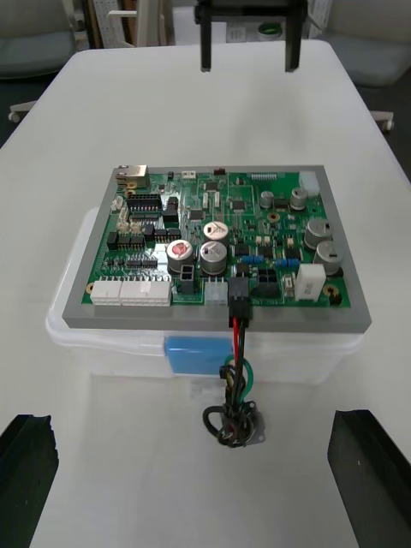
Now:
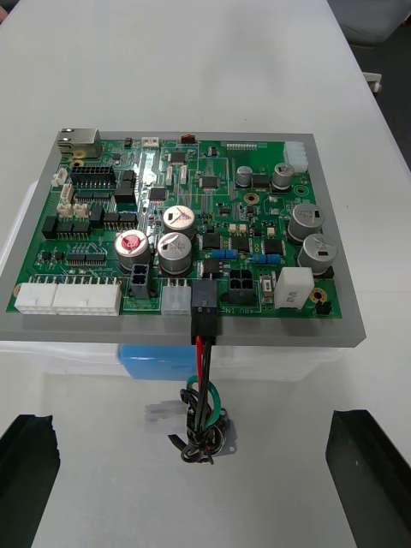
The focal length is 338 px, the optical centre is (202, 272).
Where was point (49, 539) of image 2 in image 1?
[98, 518]
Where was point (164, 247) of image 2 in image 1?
[206, 251]
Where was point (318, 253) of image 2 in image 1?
[329, 255]
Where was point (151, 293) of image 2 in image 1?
[195, 288]
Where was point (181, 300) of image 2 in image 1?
[219, 292]
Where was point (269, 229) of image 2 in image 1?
[288, 240]
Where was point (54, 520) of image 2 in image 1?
[102, 501]
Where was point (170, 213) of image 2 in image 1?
[209, 227]
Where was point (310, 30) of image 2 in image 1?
[320, 78]
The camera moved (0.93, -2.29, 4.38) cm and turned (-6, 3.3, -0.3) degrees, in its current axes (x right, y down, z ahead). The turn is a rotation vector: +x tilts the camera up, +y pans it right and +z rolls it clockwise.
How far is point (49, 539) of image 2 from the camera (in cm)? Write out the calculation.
Match in image 1: (98, 518)
Lens distortion: too large to triangulate
Estimated depth ≈ 24.2 cm
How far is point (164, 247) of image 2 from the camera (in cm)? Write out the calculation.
Match in image 1: (206, 251)
Lens distortion: small
With the camera's turn undone = (206, 251) rotated by (6, -3.3, 0.3) degrees = (187, 215)
Shift in y = 215 − 247 = -32 px
Pixels from centre = 215 − 272 = -57 px
Depth = (focal length × move down − pixels from centre × move ahead) / shift = (338 × (-2.29) − (-57) × 4.38) / (-32) = (-774.02 − (-249.66)) / (-32) = -524.36 / (-32) = 16.4 cm
